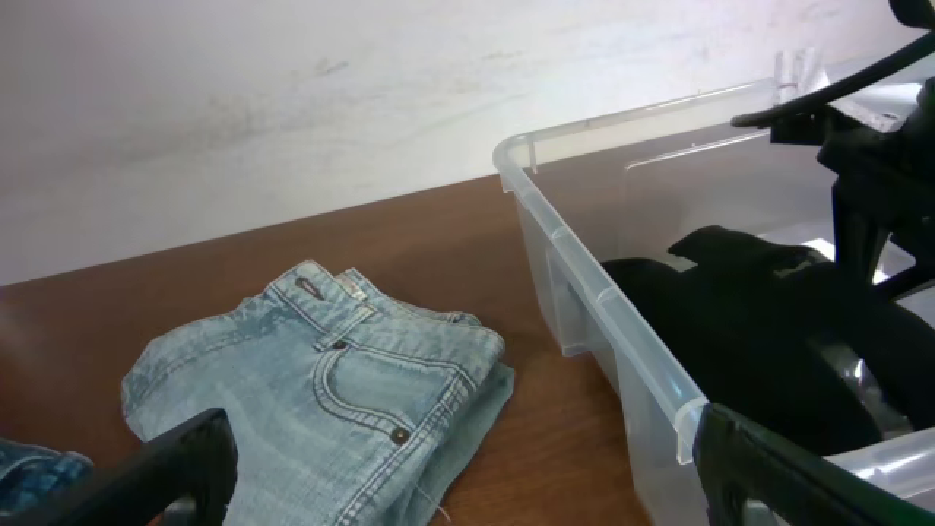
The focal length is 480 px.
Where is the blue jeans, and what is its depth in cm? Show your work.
Location: (358, 382)
Edge pixels: (123, 391), (508, 396)
Apparent span = √((508 − 123)² + (396 − 391)²) = 385 px
True span ≈ 25.6 cm
Distance = focal length × true span / apparent span = 480 × 25.6 / 385 = 31.9 cm
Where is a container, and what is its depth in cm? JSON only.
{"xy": [628, 177], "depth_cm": 36.1}
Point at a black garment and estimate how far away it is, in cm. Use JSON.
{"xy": [745, 314], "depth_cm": 25.1}
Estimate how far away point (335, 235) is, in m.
0.565
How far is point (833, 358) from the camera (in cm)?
22.0
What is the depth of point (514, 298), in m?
0.406
